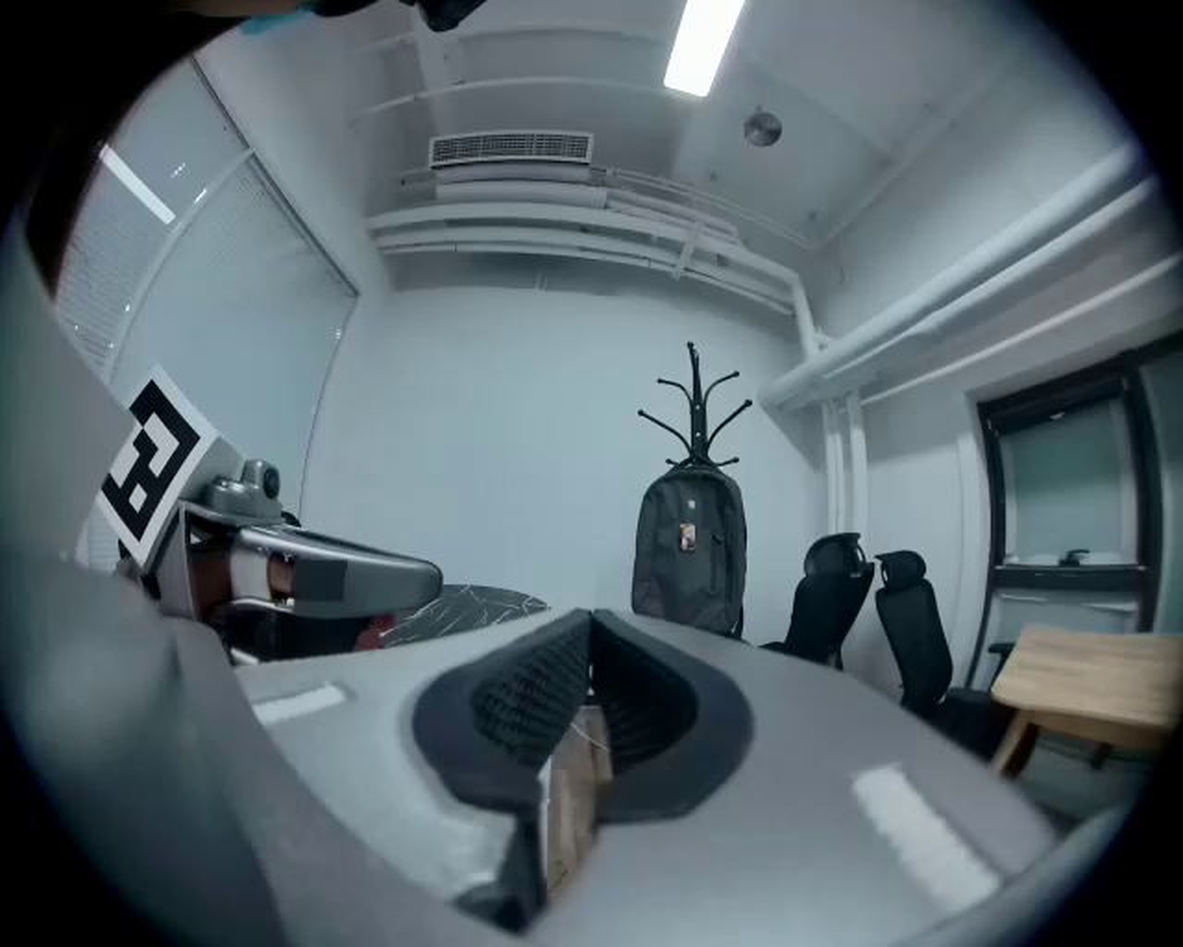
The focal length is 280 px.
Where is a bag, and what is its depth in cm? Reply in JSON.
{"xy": [692, 528], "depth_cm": 73.2}
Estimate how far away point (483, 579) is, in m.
1.387
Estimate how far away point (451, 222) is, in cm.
132.7
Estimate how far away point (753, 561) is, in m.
1.588
